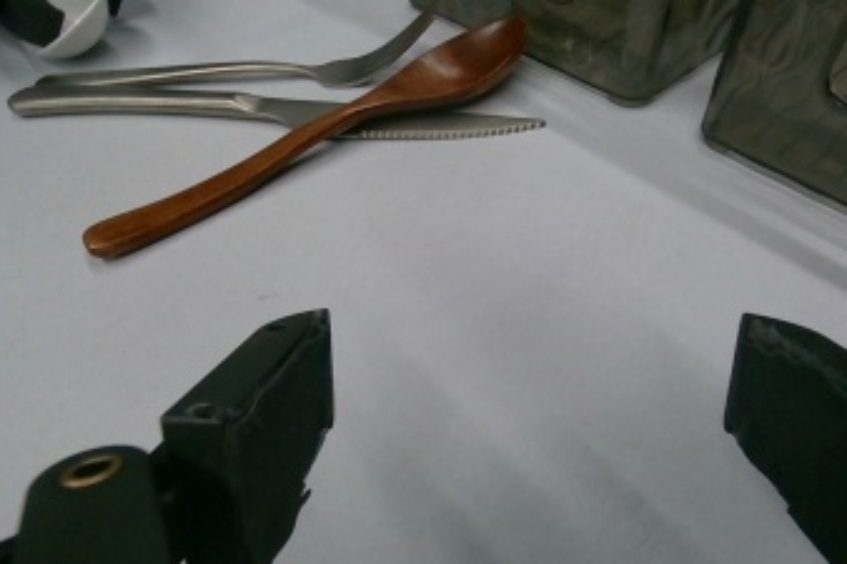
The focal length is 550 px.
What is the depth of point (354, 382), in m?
0.145
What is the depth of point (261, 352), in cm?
7.6
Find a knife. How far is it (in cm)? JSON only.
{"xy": [46, 99], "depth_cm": 23.5}
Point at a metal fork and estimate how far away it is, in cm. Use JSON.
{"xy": [349, 71], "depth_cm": 23.9}
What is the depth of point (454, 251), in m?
0.172
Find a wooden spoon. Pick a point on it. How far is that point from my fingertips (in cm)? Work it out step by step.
Where the fingertips would meet: at (518, 333), depth ≈ 11.2 cm
Wooden spoon: at (462, 68), depth ≈ 21.4 cm
Ahead = object depth - fingertip depth = 21.4 - 11.2 = 10.2 cm
Right of the fingertips ≈ -1.4 cm
Down from the fingertips ≈ -9.8 cm
Total distance = √(ahead² + right² + down²) = √(10.2² + (-1.4)² + (-9.8)²) = 14.2 cm
